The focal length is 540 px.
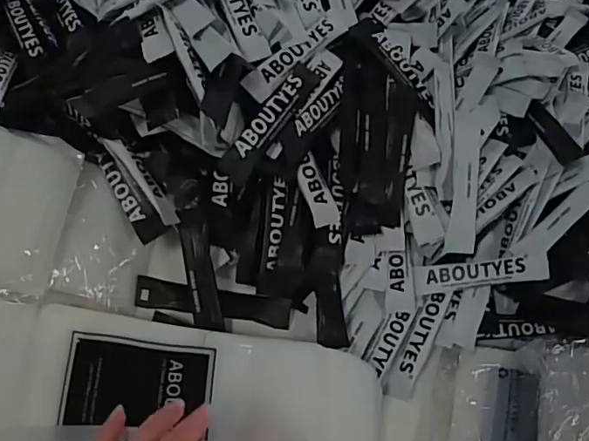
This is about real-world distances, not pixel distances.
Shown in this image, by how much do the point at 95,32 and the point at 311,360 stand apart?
297 mm

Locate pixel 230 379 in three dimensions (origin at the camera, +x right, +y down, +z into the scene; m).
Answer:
(-0.042, 0.108, 0.350)

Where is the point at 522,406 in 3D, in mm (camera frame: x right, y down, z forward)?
(186, 150, 386)

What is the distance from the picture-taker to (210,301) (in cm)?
39.6

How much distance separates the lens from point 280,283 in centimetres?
41.0

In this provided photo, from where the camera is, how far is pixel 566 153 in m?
0.423

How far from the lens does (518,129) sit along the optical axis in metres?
0.456

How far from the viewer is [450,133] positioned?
1.435 ft

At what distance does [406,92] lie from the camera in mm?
439

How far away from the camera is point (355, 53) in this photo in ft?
1.471

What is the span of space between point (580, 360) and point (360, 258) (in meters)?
0.204

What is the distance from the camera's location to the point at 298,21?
43.0cm

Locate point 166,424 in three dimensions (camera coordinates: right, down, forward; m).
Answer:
(-0.065, 0.109, 0.262)

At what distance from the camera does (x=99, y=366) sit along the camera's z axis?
0.344 m
